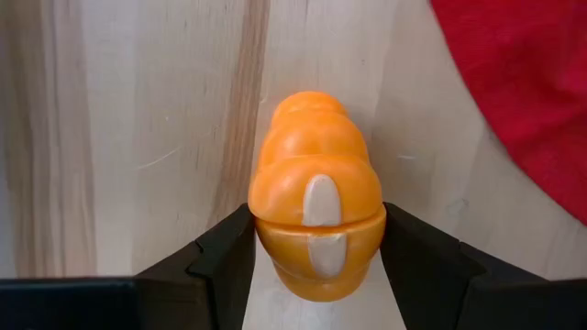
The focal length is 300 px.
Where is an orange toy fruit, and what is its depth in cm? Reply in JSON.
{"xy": [315, 192], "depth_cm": 8.1}
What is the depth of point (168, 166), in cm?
11.2
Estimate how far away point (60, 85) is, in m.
0.103
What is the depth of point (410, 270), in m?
0.082
